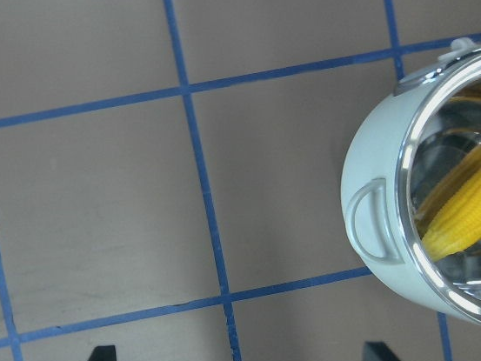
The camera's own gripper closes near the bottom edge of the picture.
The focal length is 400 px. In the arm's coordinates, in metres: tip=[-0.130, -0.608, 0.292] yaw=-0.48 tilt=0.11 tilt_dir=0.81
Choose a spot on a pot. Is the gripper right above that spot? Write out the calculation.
Pot: at (377, 217)
Going straight down, the gripper lands at: (208, 259)
Error right in the picture: about 0.141 m
Error up in the picture: about 0.048 m
Picture right, in the arm's axes = (cos(yaw), sin(yaw)) = (cos(-0.48), sin(-0.48)) = (0.887, -0.462)
Picture up, in the arm's axes = (-sin(yaw), cos(yaw)) = (0.462, 0.887)
Move = error right * picture right + error up * picture up = 0.141 * (0.887, -0.462) + 0.048 * (0.462, 0.887) = (0.147, -0.023) m
New position = tip + move = (-0.130, -0.608) + (0.147, -0.023) = (0.017, -0.631) m
Length of the move = sqrt(0.147^2 + (-0.023)^2) = 0.149 m
Lined up (within 0.02 m)? 0.149 >= 0.02, so no
